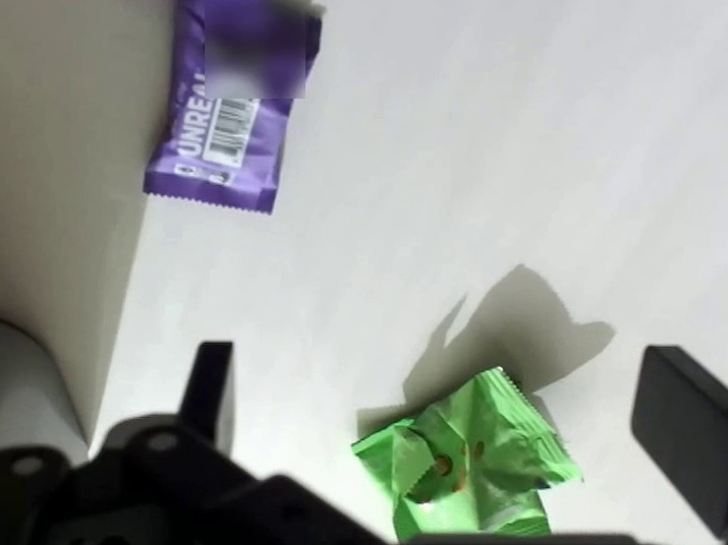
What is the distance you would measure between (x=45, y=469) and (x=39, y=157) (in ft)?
0.590

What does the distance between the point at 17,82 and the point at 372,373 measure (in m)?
0.197

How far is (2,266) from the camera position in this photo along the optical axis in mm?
274

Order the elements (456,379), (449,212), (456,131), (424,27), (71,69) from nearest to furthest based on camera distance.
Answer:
(71,69) < (424,27) < (456,131) < (449,212) < (456,379)

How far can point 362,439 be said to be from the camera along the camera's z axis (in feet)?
1.197

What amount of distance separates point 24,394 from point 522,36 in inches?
8.98

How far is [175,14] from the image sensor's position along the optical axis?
23.6 centimetres

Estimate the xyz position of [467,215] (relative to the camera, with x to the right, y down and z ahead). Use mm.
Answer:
(42, -23, 310)

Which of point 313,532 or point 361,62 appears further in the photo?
point 361,62

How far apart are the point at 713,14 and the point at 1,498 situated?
0.930 ft

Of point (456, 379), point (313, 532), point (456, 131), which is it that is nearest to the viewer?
point (313, 532)

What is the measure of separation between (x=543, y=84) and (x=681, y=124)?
0.065m

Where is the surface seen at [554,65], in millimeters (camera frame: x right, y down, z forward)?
(68, -75, 280)

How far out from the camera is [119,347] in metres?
0.308

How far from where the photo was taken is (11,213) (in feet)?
0.861

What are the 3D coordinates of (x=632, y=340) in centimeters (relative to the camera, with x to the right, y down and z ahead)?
(13.0, 3.3, 37.7)

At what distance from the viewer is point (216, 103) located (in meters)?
0.243

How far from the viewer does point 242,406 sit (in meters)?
0.345

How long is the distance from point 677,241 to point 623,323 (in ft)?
0.155

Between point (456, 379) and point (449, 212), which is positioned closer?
point (449, 212)

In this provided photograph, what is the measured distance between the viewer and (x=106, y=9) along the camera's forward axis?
23.1cm

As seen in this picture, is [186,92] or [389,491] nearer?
[186,92]

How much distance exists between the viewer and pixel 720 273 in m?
0.362
